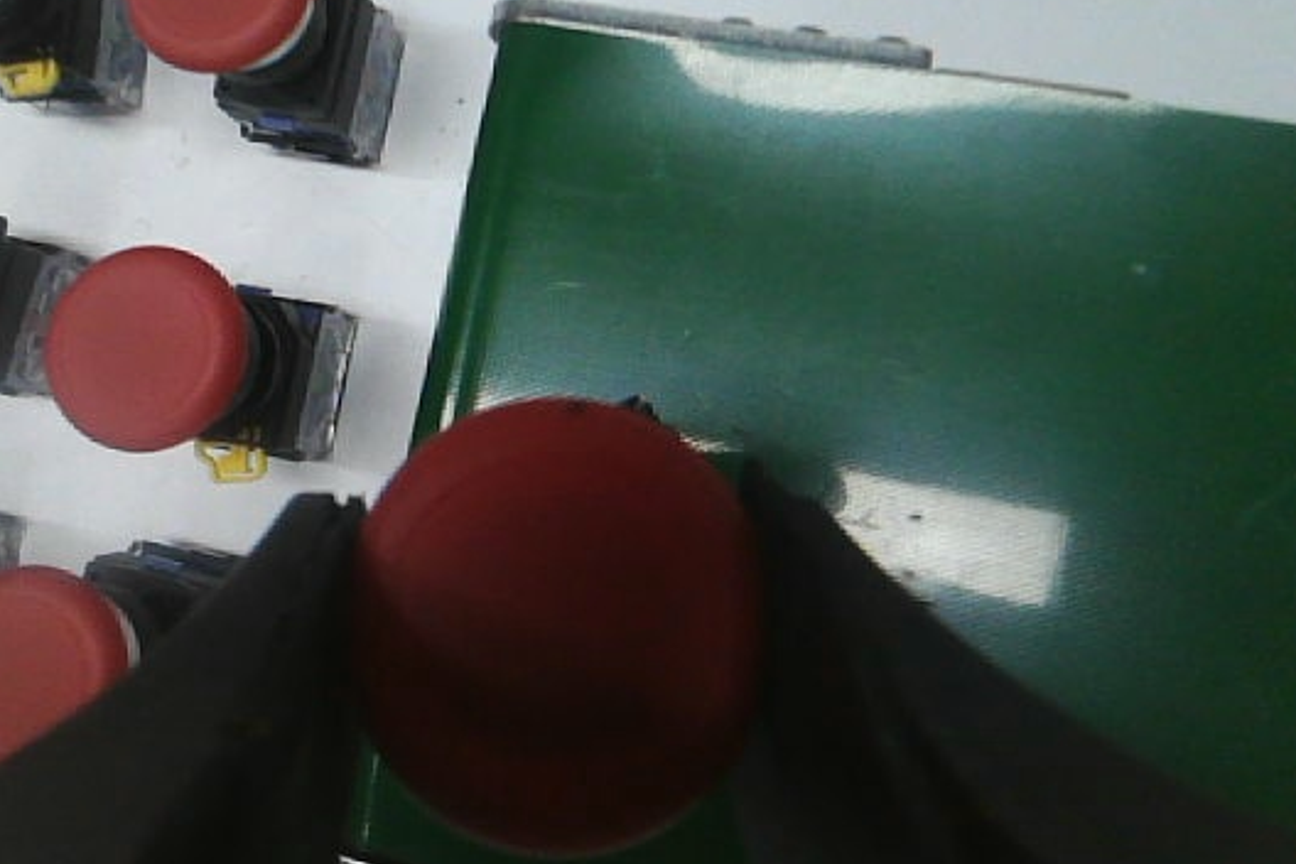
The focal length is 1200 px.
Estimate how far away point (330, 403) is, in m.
0.281
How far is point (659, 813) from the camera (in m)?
0.104
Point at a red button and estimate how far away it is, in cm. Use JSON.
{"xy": [146, 342], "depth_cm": 21.9}
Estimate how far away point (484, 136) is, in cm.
22.4
